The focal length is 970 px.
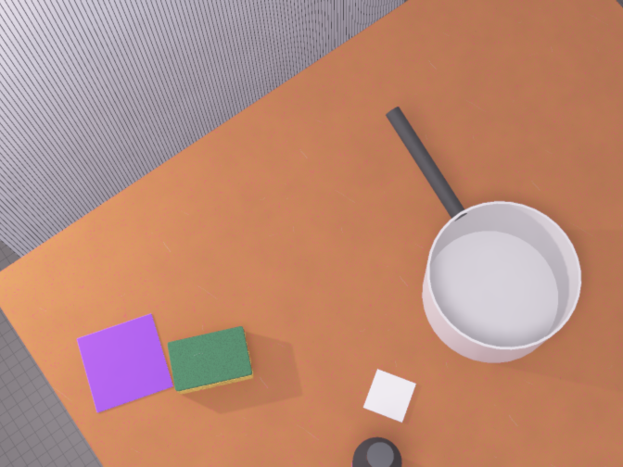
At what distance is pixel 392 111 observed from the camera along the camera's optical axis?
51.45 inches

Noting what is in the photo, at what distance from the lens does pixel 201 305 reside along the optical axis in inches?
54.44

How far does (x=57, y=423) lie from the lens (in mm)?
2006

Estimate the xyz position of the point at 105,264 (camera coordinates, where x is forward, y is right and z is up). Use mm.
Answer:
(1405, -297, -45)

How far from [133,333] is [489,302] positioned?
504 millimetres

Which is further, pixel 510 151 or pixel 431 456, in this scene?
pixel 510 151

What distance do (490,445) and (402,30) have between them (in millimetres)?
640

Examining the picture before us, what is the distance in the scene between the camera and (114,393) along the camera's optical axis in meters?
1.346

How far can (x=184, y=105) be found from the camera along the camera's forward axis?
200.8cm

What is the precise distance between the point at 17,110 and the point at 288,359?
2.195ft

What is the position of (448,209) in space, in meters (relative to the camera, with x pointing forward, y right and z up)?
(1.298, 0.183, 0.032)

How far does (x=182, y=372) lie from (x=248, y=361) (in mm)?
91

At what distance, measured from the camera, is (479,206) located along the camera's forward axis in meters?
1.294

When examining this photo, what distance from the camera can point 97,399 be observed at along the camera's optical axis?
1.344m

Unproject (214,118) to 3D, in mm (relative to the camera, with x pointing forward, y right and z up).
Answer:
(2149, -214, 255)

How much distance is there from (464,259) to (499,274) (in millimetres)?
54

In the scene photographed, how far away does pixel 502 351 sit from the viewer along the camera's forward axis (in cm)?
125.3

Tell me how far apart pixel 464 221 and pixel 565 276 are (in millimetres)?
156

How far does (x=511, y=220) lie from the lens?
1.349m
